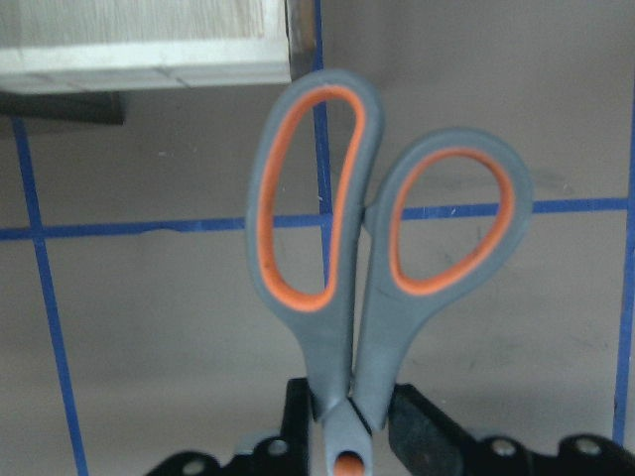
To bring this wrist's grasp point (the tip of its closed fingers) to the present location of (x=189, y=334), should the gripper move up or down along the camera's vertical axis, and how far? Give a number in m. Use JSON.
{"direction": "down", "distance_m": 0.023}

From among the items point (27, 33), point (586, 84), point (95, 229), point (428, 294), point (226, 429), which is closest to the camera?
point (428, 294)

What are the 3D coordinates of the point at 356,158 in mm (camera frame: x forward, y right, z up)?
(136, 11, 24)

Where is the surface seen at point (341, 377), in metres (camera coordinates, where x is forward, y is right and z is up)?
(0.146, 0.007, -0.044)

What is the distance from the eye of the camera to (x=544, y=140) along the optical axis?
349 mm

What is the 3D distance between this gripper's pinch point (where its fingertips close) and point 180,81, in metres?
0.172

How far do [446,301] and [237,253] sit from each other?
261 mm

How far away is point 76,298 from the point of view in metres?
0.391

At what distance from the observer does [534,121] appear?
0.346m

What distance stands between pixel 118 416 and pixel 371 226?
0.374 meters

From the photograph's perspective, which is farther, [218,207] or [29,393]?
[29,393]

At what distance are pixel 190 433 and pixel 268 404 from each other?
7.7cm

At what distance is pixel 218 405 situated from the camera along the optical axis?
0.405 metres

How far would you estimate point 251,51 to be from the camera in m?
0.186

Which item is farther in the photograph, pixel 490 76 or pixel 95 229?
pixel 95 229

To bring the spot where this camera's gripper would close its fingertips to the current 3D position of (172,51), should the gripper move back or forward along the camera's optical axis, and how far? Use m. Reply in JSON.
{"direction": "forward", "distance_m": 0.026}

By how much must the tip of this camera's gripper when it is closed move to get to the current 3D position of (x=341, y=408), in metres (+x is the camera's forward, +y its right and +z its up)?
(-0.012, -0.005, 0.004)

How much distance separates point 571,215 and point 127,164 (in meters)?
0.352

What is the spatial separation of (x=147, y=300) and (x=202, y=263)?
0.059 metres

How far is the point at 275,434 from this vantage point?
12.0 cm

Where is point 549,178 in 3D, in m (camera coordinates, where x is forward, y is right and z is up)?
(0.354, 0.177, 0.048)

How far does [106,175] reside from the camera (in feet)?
1.209

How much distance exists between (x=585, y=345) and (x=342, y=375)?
319mm

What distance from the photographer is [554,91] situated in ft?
1.120

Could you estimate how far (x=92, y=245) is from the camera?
0.381 meters

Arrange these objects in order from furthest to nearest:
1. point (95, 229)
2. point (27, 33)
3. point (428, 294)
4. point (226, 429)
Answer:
1. point (226, 429)
2. point (95, 229)
3. point (27, 33)
4. point (428, 294)

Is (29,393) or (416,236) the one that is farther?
(29,393)
